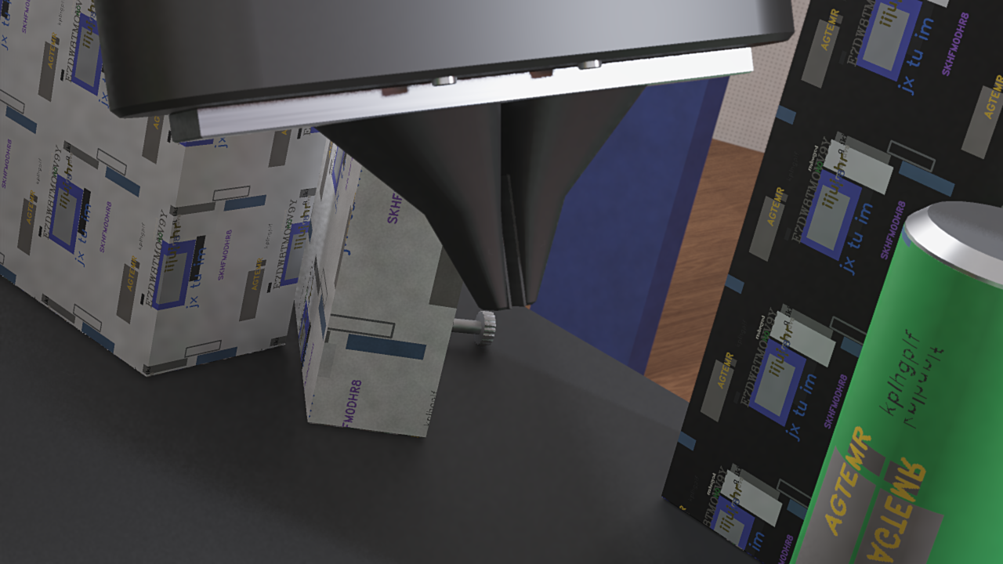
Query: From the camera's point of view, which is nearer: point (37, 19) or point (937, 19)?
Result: That would be point (937, 19).
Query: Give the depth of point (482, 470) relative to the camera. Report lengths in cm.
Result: It's roughly 53.3 centimeters from the lens.
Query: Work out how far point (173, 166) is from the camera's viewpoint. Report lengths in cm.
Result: Depth: 51.5 centimeters.
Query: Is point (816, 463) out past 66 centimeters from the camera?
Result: nope
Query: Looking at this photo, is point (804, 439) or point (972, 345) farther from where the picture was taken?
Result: Point (804, 439) is the more distant one.
